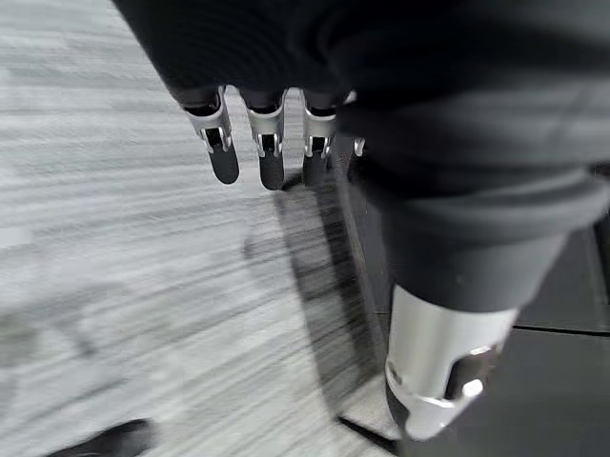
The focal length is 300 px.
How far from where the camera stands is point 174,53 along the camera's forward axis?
2.64 inches

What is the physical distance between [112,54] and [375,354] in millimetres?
999

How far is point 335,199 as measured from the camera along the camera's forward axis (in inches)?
35.53

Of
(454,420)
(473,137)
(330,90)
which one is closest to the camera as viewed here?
(473,137)

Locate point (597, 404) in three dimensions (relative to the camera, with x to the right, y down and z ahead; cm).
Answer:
(34.4, 18.9, 34.9)

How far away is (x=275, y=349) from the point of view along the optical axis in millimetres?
725

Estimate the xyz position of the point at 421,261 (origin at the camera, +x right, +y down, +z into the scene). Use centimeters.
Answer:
(2.4, 0.3, 6.6)

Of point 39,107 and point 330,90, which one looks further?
point 39,107

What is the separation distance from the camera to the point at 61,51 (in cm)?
54.5

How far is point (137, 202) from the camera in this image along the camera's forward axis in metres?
0.590

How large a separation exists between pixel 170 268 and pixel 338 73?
0.627 metres

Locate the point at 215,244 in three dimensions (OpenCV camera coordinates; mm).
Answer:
(-217, -6, 670)

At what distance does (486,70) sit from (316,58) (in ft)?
0.106

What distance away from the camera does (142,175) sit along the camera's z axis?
60.1 cm

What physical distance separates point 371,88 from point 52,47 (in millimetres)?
769

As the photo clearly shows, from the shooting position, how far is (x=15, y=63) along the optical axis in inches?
19.81

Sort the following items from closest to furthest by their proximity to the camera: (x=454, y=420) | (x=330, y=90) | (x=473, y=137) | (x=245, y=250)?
(x=473, y=137)
(x=330, y=90)
(x=454, y=420)
(x=245, y=250)

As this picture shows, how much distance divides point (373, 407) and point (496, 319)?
0.961 meters

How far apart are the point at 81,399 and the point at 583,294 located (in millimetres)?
748

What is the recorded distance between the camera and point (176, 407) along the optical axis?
0.580 metres

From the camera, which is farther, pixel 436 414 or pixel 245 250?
pixel 245 250

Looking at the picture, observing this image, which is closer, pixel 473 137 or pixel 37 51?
pixel 473 137

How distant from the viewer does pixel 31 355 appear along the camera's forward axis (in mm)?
466
